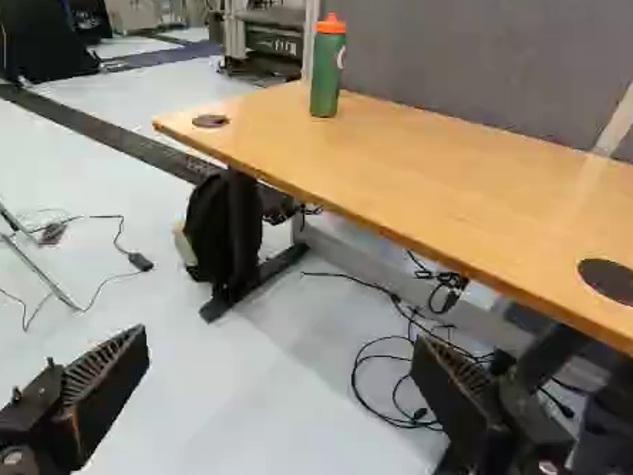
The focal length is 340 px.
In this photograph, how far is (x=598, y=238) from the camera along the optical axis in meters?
0.567

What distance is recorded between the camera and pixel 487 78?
3.102 ft

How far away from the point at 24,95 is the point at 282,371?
3.727m

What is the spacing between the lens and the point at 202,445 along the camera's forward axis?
85.3 centimetres

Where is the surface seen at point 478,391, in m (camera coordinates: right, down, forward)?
(0.063, 0.061, 0.136)

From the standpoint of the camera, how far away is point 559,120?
2.931 feet

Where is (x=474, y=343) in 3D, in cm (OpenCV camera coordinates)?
(55.4, 38.0, 124.7)

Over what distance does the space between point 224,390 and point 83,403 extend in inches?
39.05

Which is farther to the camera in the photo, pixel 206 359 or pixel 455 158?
pixel 206 359

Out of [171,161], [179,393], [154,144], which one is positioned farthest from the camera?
[154,144]

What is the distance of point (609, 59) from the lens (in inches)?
31.49

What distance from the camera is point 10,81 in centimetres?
326.7

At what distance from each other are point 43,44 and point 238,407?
161.86 inches

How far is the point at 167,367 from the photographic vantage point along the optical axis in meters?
1.025

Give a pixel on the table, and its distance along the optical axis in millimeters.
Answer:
(465, 179), 689 millimeters

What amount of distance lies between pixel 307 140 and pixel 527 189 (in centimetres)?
44.5

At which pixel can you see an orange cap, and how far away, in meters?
(332, 22), 0.812 meters

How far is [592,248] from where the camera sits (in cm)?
54.2

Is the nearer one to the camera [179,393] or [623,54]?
[623,54]
